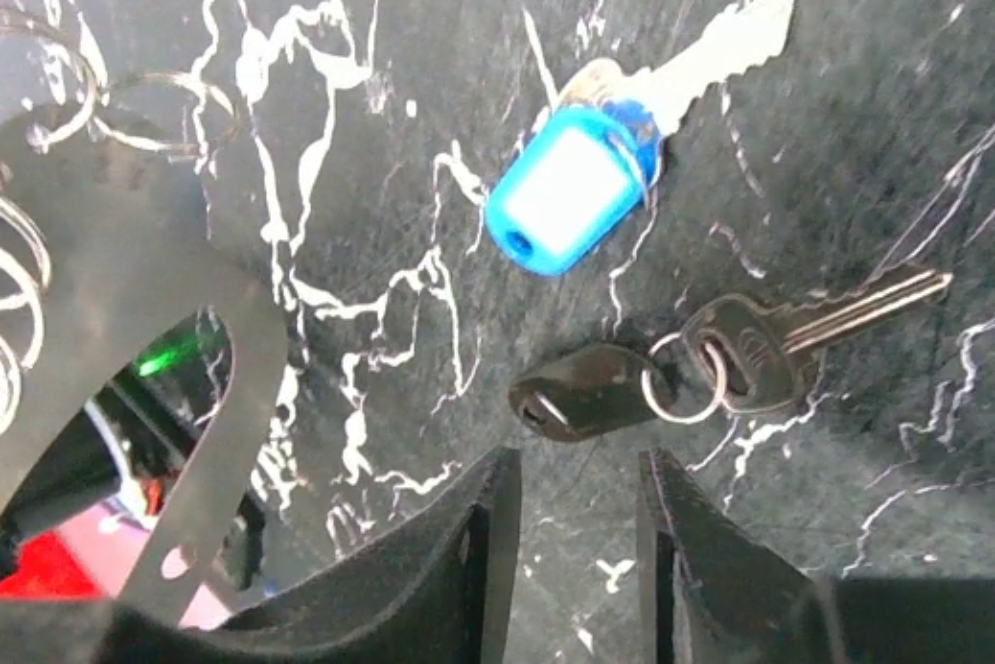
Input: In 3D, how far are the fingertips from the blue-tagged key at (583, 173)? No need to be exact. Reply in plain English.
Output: About 5 cm.
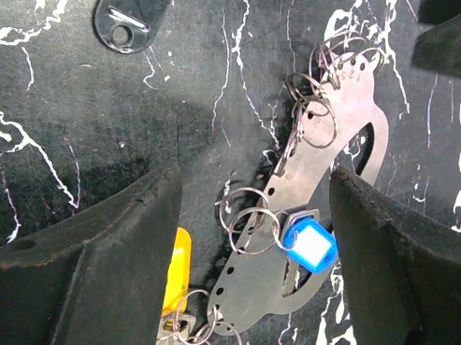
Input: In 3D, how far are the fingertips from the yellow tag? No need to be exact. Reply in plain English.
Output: About 6 cm.
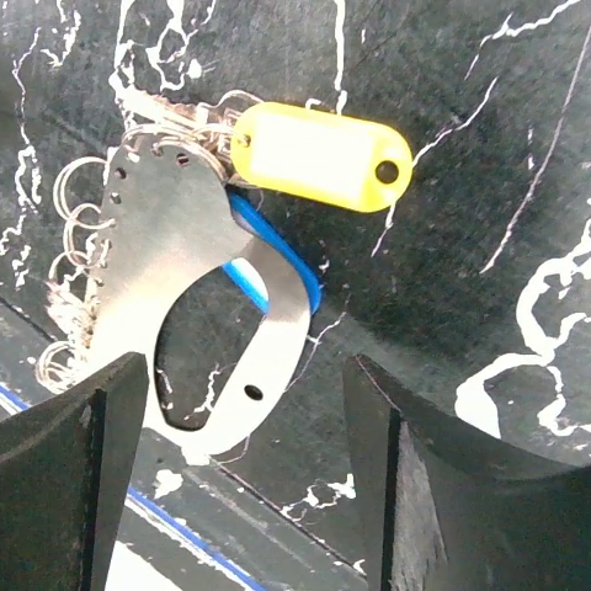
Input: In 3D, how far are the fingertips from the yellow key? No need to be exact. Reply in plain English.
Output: About 6 cm.
